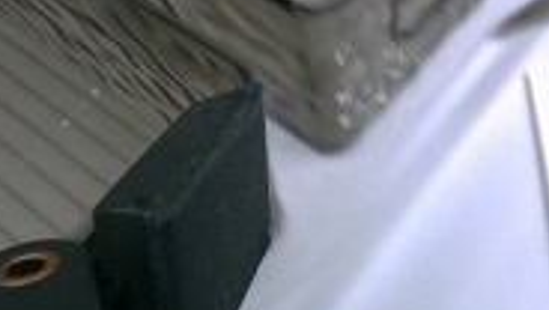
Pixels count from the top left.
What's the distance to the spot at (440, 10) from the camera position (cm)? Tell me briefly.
Along the camera's viewing axis, the spot at (440, 10) is 23.5 centimetres out.

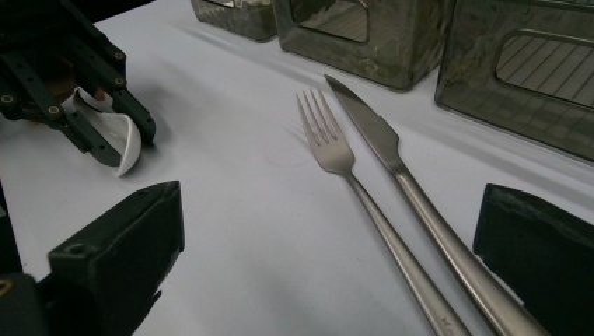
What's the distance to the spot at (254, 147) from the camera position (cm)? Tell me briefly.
Along the camera's viewing axis, the spot at (254, 147) is 21.7 centimetres out.

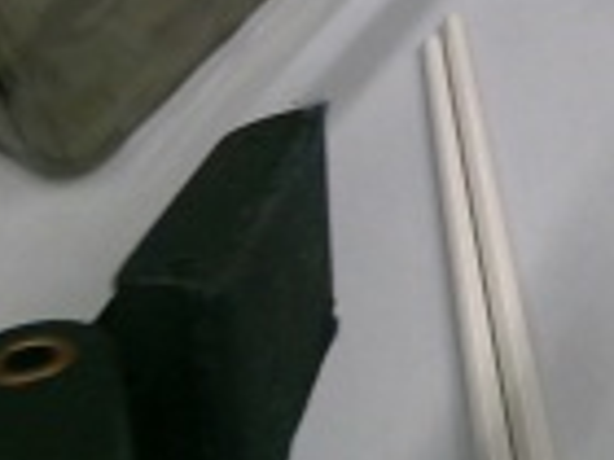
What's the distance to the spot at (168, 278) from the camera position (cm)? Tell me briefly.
Along the camera's viewing axis, the spot at (168, 278) is 7.3 centimetres out.

